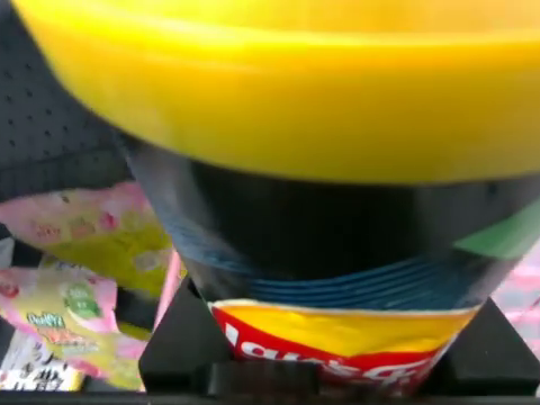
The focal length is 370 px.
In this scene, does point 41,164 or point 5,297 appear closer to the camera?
point 5,297

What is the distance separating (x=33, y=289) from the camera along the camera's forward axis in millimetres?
335

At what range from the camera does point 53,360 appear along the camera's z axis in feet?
1.535

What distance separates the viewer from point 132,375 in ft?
1.232

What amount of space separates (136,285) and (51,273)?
0.373 feet

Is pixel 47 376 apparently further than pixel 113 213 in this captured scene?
Yes

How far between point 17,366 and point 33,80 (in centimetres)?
35.0

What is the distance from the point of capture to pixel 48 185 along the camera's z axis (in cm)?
50.2

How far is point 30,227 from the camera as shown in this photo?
387 millimetres

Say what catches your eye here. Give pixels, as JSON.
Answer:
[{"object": "can", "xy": [345, 169]}]

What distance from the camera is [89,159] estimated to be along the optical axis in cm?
45.7

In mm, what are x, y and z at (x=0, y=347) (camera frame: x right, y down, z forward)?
(-369, 199, 528)

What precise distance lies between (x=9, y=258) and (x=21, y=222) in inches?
11.39

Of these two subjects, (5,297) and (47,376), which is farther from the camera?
(47,376)

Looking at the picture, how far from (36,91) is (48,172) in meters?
0.138

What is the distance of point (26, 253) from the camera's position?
2.004 feet

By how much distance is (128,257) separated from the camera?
15.85 inches

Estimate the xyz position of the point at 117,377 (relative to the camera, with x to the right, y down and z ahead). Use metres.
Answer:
(-0.156, 0.180, 0.389)
